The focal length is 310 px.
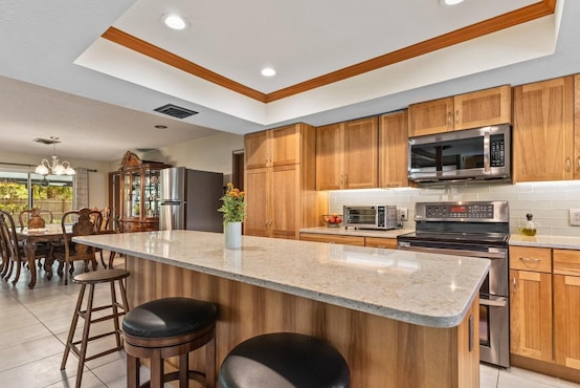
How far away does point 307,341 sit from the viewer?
1.12 m

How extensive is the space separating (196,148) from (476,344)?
18.6 feet

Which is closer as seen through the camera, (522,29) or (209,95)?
(522,29)

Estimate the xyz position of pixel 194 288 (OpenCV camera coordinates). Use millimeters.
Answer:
(-569, 563, 1810)

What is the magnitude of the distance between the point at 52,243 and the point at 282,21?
5.28m

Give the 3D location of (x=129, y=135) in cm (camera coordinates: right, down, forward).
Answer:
(-295, -106, 562)

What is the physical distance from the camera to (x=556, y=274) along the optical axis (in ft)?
7.01

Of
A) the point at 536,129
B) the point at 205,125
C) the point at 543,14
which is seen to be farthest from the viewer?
the point at 205,125

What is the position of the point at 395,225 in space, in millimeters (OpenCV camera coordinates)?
(1130, 347, 3323)

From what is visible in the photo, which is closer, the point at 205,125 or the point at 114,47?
the point at 114,47

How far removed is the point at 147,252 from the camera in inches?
64.0

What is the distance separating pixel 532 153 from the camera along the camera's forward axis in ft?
8.24

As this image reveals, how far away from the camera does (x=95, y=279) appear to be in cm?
207

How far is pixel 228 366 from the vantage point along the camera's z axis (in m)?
0.99

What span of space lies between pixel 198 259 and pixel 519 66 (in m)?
2.50

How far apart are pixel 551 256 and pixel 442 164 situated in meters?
1.08

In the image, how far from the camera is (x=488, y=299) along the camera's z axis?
7.63 ft

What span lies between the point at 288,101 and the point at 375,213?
1.56 m

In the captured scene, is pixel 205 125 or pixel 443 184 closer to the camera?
pixel 443 184

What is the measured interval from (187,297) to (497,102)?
280 cm

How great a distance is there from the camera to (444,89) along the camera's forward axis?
102 inches

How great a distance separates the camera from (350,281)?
1.05m

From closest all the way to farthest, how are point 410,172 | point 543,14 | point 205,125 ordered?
point 543,14
point 410,172
point 205,125
